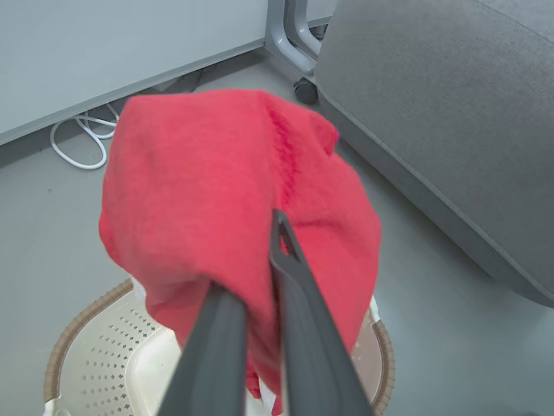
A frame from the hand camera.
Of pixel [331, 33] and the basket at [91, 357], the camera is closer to the basket at [91, 357].
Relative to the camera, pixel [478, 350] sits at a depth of 43.3 cm.
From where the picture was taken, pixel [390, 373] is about 25.9 cm away.
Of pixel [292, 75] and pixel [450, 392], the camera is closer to pixel [450, 392].
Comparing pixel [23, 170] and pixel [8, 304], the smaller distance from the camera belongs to pixel [8, 304].
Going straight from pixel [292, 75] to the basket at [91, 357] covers 69.9 cm.
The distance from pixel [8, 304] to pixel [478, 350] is 70.4 cm.
